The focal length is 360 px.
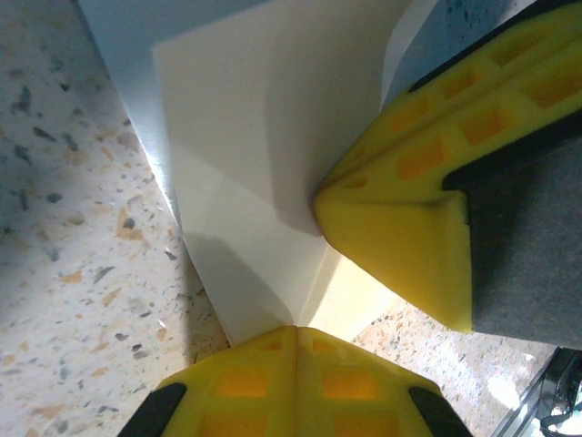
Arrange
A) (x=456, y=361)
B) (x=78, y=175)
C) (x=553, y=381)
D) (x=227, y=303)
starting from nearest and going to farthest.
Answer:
(x=78, y=175), (x=227, y=303), (x=456, y=361), (x=553, y=381)

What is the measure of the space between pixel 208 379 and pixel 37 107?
53mm

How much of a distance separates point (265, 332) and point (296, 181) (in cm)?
3.8

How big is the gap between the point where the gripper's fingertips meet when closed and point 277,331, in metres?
0.010

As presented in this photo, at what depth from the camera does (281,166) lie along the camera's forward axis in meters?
0.079

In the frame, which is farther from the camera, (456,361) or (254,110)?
(456,361)

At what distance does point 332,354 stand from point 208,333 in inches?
1.07

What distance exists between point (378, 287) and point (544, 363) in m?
0.264

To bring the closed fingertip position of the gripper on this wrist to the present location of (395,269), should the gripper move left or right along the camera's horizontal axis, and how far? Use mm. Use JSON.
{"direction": "right", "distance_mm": 20}

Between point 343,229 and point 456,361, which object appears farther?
point 456,361

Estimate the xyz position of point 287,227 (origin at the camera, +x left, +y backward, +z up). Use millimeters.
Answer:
(1, -84, -2)

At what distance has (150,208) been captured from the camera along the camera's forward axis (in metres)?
0.064

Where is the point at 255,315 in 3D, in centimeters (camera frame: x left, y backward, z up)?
(0.8, -8.4, -2.3)

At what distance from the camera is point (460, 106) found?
69mm

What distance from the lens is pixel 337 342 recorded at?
8.0 cm

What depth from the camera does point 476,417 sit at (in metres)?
0.208

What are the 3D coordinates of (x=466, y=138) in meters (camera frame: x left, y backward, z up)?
(-0.030, -0.061, 0.014)

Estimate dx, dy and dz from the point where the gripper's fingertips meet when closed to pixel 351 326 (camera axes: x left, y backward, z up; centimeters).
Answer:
(-1.7, -1.6, 0.1)

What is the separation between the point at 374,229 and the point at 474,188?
0.075ft

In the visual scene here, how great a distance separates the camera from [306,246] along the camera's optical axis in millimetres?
89

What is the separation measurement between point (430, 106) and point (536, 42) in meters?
0.022

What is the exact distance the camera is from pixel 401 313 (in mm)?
126

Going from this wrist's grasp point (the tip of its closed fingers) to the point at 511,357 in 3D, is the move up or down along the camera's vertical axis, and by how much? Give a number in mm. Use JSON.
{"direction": "down", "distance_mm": 54}

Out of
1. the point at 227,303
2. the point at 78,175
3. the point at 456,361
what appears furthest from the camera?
the point at 456,361

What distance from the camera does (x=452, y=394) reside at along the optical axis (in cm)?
17.5

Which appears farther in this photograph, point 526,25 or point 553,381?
point 553,381

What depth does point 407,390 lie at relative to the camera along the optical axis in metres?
0.062
